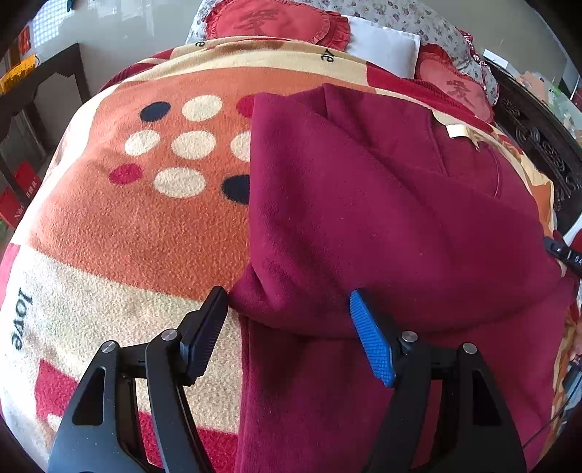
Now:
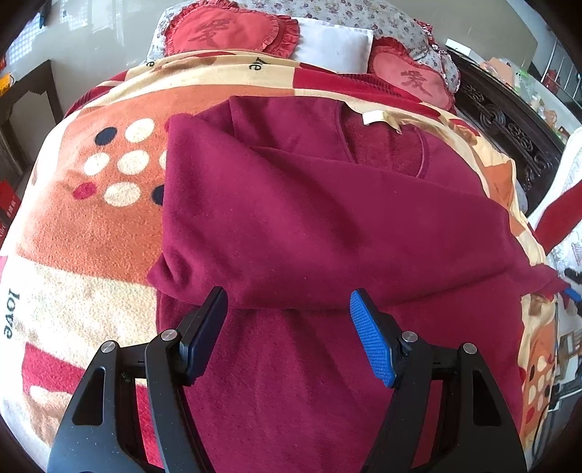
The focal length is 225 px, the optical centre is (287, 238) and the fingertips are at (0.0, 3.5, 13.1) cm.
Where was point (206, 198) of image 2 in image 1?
[311, 201]
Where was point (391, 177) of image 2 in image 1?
[477, 196]
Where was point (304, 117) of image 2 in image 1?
[399, 120]
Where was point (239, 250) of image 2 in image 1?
[354, 268]
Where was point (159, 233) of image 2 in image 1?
[237, 238]
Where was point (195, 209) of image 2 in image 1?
[299, 213]
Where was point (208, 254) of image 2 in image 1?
[319, 273]
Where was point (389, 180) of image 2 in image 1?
[475, 198]
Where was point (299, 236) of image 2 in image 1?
[410, 252]
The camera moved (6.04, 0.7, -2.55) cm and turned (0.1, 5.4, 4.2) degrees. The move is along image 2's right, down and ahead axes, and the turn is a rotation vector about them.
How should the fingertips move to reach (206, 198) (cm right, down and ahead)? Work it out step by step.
Match in image 1: (311, 201)
Lens distortion: small
Corrected for the turn = (311, 201) rotated by (-0.1, -5.4, -4.2) degrees = (287, 201)
Shift in x = 287 - 206 = 81 px
Pixels from centre = 287 - 287 = 0 px
Depth = (focal length * move right - pixels from centre * move ahead) / shift = (225 * 6.04 - 0 * (-2.55)) / 81 = (1359 - 0) / 81 = 1359 / 81 = 16.8 cm
Right of the camera ~ -6.4 cm
Down from the camera ~ -3.2 cm
From the fingertips = (right, down, depth) - fingertips = (-6.4, -3.2, 16.8) - (0.0, 3.5, 13.1) = (-6.4, -6.7, 3.7) cm
Between the fingers? no
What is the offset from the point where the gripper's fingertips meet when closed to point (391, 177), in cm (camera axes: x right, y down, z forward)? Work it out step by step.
Match in image 1: (477, 196)
Lens distortion: too large to triangulate
Depth ~ 19.5 cm
Right of the camera ~ 10.1 cm
Down from the camera ~ -5.8 cm
From the fingertips = (right, down, depth) - fingertips = (10.1, -5.8, 19.5) - (0.0, 3.5, 13.1) = (10.1, -9.3, 6.4) cm
Between the fingers? no
